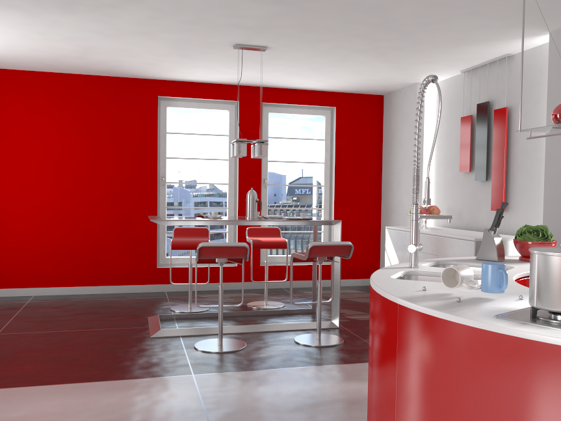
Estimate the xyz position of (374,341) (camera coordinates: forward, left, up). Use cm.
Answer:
(225, -37, -51)

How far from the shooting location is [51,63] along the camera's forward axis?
250 inches

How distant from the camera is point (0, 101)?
21.9 ft

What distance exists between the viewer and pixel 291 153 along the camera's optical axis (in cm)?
767

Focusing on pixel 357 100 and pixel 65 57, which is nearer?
pixel 65 57

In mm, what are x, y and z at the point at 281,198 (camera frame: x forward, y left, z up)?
(7654, -10, 163)

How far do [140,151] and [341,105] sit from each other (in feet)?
8.77

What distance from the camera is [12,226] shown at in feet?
22.1

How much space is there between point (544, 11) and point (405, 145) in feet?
10.1

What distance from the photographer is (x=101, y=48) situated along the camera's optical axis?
5.63 meters

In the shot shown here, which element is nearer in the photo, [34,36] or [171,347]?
[171,347]

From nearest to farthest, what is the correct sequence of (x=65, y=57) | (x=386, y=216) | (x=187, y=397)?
(x=187, y=397), (x=65, y=57), (x=386, y=216)

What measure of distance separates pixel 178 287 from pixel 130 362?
3.03 metres

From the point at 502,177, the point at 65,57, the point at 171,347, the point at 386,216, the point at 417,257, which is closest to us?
the point at 417,257

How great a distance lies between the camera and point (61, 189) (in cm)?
687

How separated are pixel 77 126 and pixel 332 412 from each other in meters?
5.00

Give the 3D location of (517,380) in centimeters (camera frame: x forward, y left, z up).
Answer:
(152, -64, -46)

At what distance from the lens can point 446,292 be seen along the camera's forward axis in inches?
82.6

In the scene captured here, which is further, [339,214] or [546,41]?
[339,214]

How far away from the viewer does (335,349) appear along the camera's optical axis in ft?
15.0

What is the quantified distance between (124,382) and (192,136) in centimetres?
415

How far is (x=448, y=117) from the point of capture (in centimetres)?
660

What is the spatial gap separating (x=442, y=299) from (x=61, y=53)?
201 inches
